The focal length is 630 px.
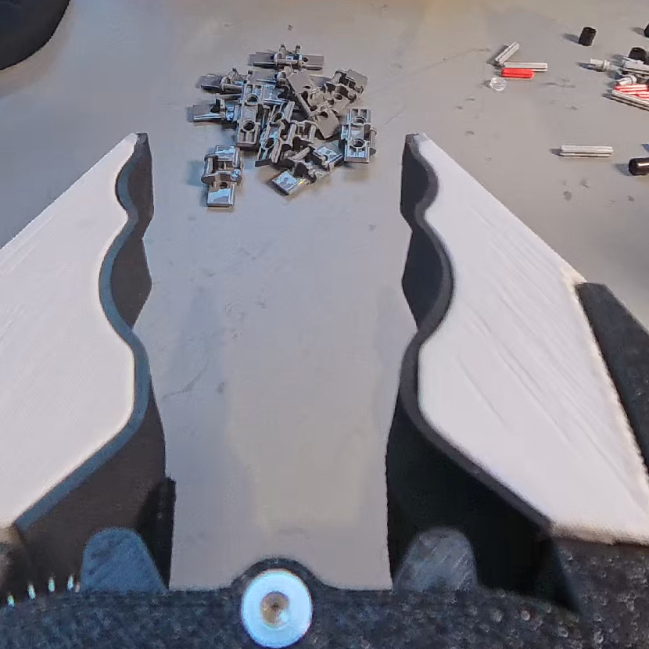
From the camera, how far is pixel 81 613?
5.6 centimetres

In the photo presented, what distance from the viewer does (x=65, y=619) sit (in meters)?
0.055

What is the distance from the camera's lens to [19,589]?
6.7 cm

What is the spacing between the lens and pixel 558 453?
0.074 m

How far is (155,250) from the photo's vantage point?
0.813 ft

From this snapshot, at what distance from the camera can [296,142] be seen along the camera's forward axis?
27.9cm
